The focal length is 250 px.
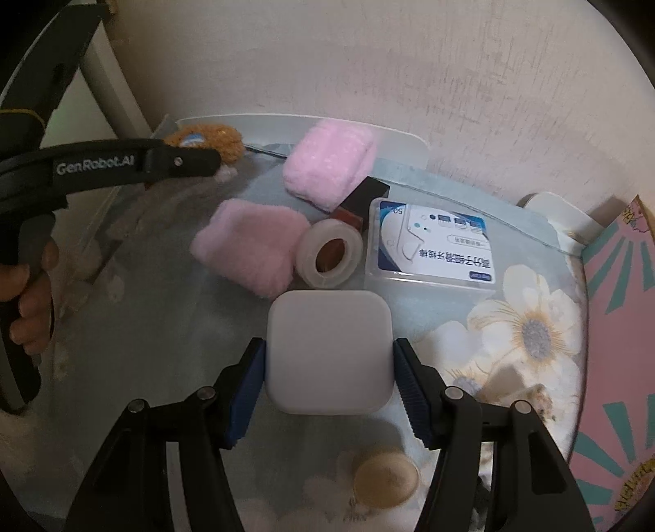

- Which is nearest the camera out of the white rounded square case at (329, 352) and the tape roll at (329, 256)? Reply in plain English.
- The nearer to the camera, of the white rounded square case at (329, 352) and the tape roll at (329, 256), is the white rounded square case.
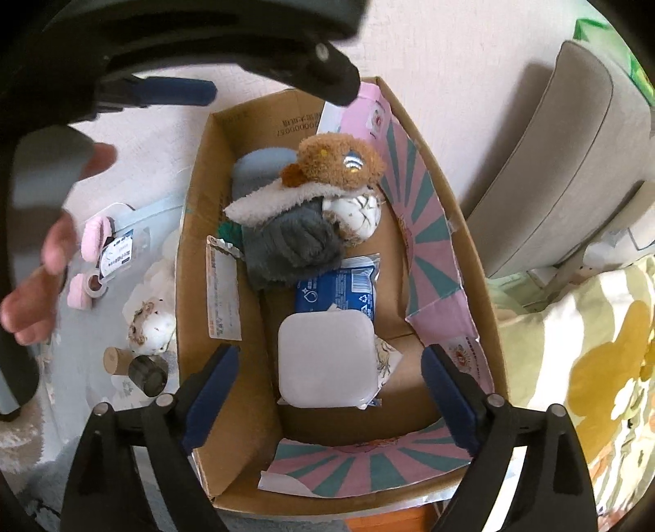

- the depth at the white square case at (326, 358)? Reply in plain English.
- Relative to the camera, the white square case at (326, 358) sits at a depth of 13 cm.
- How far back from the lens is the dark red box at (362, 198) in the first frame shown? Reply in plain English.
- Judging by eye, the dark red box at (362, 198) in the first frame shown is 16 cm from the camera.
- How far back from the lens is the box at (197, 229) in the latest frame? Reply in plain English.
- The picture puts the box at (197, 229) in the latest frame at a depth of 14 cm.
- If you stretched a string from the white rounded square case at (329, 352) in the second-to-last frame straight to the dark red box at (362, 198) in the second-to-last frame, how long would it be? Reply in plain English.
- The white rounded square case at (329, 352) in the second-to-last frame and the dark red box at (362, 198) in the second-to-last frame are 11 cm apart.
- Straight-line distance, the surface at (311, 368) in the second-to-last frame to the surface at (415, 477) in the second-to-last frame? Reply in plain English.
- The segment joining the surface at (311, 368) in the second-to-last frame and the surface at (415, 477) in the second-to-last frame has a length of 10 cm.
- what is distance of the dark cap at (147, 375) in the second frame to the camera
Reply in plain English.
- From where the picture was taken, the dark cap at (147, 375) in the second frame is about 18 cm away.
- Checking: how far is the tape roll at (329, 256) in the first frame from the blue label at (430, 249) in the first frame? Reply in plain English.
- The direct distance between the tape roll at (329, 256) in the first frame and the blue label at (430, 249) in the first frame works out to 6 cm.
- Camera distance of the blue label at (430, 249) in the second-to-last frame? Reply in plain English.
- The estimated depth of the blue label at (430, 249) in the second-to-last frame from the camera is 14 cm.
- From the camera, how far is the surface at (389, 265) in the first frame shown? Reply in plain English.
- Measured from the camera, the surface at (389, 265) in the first frame shown is 14 cm away.
